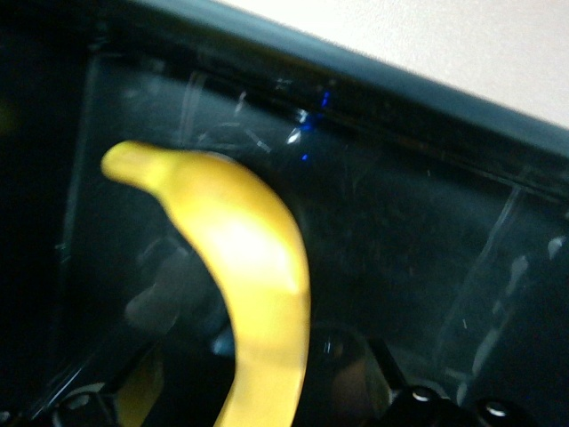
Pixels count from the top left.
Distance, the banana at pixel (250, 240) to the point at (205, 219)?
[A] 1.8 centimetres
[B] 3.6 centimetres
A
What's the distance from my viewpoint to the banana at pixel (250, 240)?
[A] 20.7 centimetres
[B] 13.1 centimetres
B
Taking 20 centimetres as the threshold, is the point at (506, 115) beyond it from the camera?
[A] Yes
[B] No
B
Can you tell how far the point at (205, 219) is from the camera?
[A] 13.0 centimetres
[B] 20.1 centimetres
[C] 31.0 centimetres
A
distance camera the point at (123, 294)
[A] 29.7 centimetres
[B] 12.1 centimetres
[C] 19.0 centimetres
C
